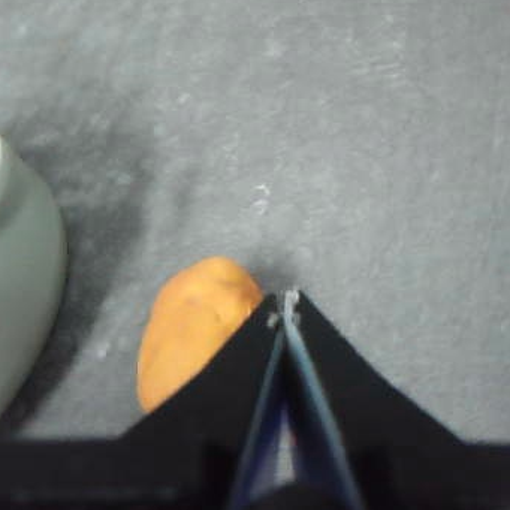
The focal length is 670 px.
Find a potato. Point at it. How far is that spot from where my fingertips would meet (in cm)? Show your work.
Where the fingertips would meet: pixel (284, 310), depth ≈ 13.4 cm
Potato: pixel (192, 325), depth ≈ 29.9 cm
Forward = object depth - fingertip depth = 29.9 - 13.4 = 16.5 cm
Right of the fingertips ≈ -4.1 cm
Down from the fingertips ≈ 3.8 cm
Distance = sqrt(forward^2 + right^2 + down^2) = sqrt(16.5^2 + (-4.1)^2 + 3.8^2) = 17.4 cm
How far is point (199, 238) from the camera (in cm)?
40.5
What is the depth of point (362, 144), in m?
0.40
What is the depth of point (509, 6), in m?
0.42
